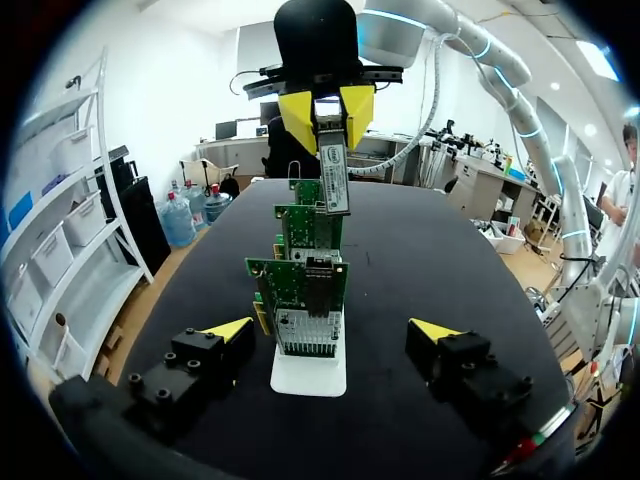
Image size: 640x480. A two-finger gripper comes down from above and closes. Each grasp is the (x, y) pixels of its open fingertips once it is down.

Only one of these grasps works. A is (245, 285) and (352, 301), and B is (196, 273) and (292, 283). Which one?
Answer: A

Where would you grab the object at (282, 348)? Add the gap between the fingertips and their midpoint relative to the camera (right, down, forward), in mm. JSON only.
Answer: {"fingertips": [[239, 285], [359, 298]], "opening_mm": 85, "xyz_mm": [-22, 33, 138]}

